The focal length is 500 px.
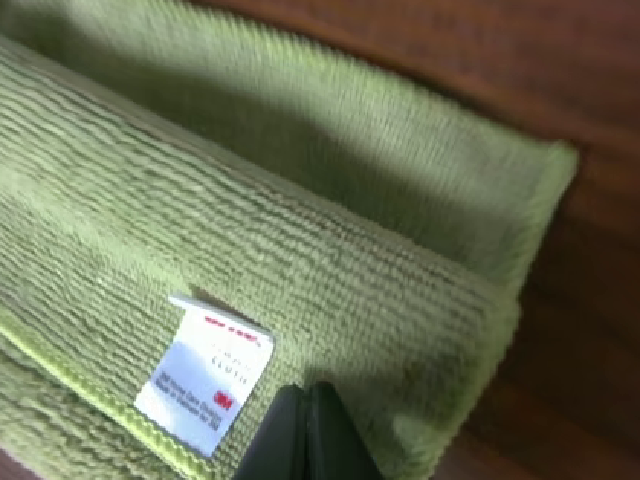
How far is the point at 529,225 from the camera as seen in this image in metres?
0.098

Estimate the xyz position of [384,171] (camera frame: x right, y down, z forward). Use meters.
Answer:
(0.013, -0.014, 0.105)

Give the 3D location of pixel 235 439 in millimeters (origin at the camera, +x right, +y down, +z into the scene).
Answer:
(-17, 40, 99)

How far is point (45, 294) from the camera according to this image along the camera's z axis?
0.362ft

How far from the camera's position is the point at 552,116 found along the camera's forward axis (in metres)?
0.098

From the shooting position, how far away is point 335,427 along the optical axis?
74 mm

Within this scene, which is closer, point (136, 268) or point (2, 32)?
point (136, 268)

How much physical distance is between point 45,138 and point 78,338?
0.145 ft

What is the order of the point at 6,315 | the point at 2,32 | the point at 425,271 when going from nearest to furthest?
the point at 425,271 → the point at 6,315 → the point at 2,32

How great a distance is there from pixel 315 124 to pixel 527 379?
0.227ft

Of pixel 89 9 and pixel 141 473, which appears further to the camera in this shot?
pixel 89 9

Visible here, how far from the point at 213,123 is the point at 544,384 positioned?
92 mm

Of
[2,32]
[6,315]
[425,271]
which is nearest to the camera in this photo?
[425,271]

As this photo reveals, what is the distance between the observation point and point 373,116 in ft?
0.345

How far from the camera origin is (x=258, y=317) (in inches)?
3.77

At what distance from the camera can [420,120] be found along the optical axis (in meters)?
0.103

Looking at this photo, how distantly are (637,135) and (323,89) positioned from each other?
0.203 ft

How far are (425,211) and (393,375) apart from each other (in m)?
0.034

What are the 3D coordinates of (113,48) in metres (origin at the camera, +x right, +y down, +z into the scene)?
(-0.052, -0.049, 0.123)

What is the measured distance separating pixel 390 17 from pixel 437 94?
0.020 m

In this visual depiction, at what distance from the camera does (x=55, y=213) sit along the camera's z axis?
0.108 m

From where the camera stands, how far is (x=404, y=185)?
0.340 feet

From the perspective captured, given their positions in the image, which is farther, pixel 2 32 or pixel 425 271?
pixel 2 32
